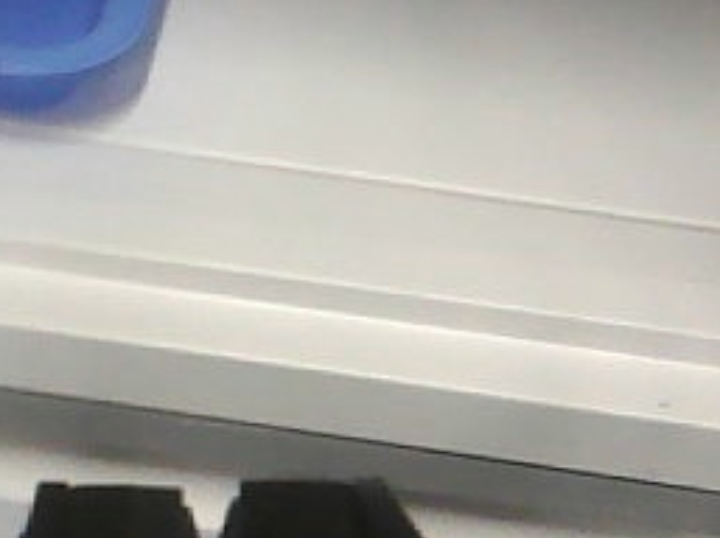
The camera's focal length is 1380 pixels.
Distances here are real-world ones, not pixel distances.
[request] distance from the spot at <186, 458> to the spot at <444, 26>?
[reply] 21.1 cm
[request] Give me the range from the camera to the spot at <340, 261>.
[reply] 41.5 cm
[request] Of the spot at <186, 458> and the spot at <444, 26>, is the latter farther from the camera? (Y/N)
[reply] Y
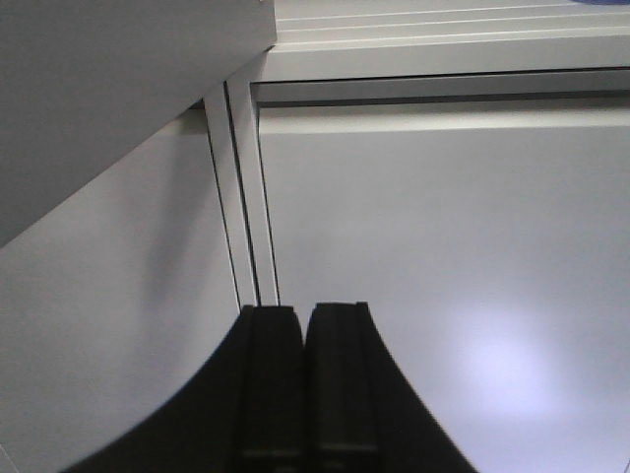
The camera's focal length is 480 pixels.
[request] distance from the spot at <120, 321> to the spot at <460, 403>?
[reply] 40.7 cm
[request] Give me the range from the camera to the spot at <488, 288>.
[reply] 47.5 cm
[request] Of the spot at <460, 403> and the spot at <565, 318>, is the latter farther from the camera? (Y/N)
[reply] N
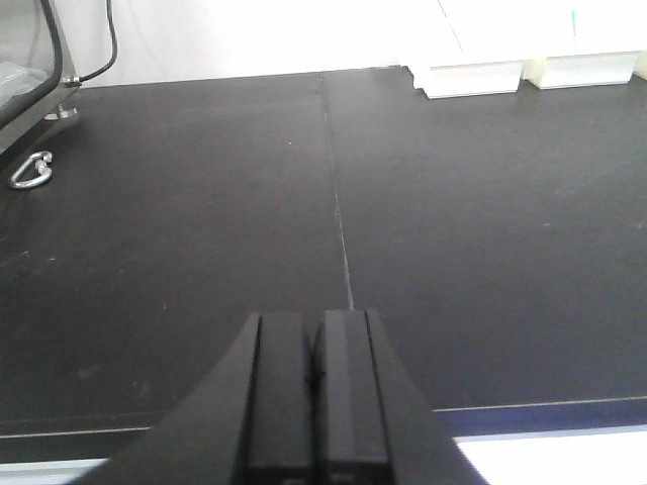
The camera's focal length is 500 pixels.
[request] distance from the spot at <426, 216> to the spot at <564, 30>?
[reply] 60.1 cm
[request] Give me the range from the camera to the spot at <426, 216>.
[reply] 45.1 cm
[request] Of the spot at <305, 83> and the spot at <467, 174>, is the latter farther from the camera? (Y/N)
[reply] N
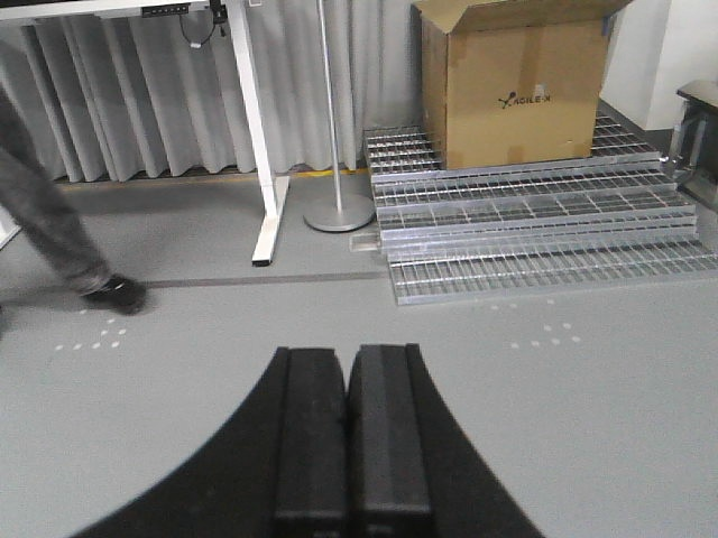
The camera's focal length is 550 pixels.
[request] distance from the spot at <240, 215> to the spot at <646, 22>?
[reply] 171.5 cm
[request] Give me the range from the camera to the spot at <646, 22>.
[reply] 212.5 cm
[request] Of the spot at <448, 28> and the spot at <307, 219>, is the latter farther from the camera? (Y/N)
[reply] Y
